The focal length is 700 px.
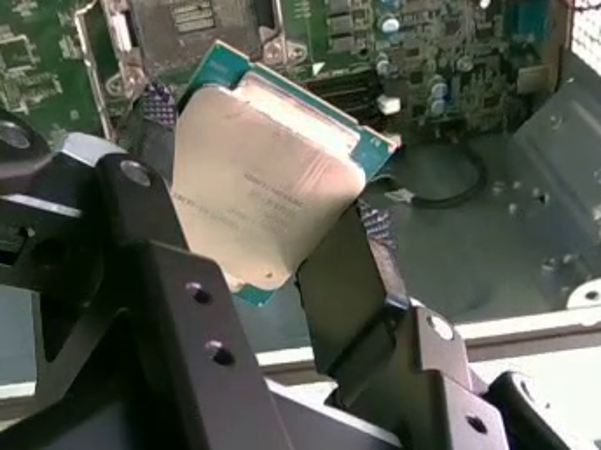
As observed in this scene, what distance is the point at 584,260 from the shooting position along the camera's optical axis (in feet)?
0.880

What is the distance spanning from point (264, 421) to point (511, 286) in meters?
0.221

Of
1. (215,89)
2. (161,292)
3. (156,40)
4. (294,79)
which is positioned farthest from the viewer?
(294,79)

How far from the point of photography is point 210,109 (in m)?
0.137

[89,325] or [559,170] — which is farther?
[559,170]

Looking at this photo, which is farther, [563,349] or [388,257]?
[563,349]

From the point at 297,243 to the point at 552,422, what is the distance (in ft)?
0.212

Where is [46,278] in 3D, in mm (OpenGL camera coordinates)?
(-39, -8, -103)

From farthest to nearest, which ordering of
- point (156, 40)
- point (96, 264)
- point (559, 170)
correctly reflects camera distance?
point (156, 40), point (559, 170), point (96, 264)

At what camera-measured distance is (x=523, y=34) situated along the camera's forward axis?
352 mm

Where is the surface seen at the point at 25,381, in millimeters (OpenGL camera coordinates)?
(-107, -61, -257)

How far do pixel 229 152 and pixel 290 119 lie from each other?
14 millimetres

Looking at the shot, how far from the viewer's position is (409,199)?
1.140 feet

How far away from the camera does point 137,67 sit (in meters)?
0.336

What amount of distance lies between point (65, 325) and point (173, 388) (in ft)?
0.136

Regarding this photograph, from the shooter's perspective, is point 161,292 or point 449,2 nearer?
point 161,292

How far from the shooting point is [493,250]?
303 mm

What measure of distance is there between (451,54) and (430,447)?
29.7 cm

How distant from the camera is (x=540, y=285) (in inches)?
10.83

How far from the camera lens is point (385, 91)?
1.139ft

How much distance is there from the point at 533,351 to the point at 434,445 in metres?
0.190

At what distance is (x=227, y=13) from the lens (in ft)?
1.085

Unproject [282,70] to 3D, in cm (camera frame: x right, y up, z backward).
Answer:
(-1.0, 7.7, -35.0)
